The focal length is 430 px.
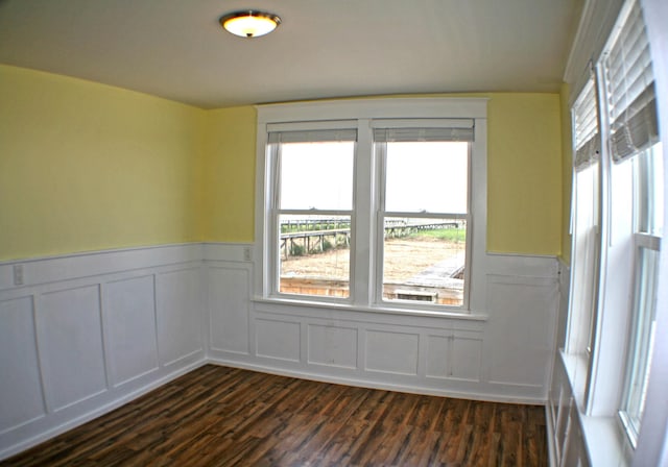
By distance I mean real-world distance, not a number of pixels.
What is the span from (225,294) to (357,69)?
2518 mm

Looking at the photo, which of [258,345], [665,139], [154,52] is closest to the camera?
[665,139]

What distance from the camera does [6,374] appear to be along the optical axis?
2.75 metres

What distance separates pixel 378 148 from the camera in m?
3.80

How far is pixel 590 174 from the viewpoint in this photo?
2.35 metres

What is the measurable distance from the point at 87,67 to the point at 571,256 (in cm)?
328

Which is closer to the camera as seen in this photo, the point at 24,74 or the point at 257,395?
the point at 24,74

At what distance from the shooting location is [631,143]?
4.07 ft

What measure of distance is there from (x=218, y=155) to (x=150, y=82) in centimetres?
110

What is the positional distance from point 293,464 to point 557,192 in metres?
2.77

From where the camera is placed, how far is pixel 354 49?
2553 millimetres

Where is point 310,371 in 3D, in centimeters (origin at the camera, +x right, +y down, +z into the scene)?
(-22, 129, 403)

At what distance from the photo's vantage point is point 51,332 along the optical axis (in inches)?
118

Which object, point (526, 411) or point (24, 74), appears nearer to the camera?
point (24, 74)

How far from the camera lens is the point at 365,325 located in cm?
385

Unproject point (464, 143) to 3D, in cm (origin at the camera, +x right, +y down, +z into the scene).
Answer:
(110, -76, 362)

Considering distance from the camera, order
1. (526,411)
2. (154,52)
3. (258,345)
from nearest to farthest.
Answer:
(154,52) → (526,411) → (258,345)

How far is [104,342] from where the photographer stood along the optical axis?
3.35 metres

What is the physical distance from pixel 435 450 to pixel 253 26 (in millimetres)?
2774

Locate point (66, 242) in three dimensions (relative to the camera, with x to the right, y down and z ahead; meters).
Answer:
(-1.94, 0.06, 3.12)

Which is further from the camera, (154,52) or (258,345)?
(258,345)

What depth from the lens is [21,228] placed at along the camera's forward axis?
9.35ft

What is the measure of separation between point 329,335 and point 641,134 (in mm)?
3177
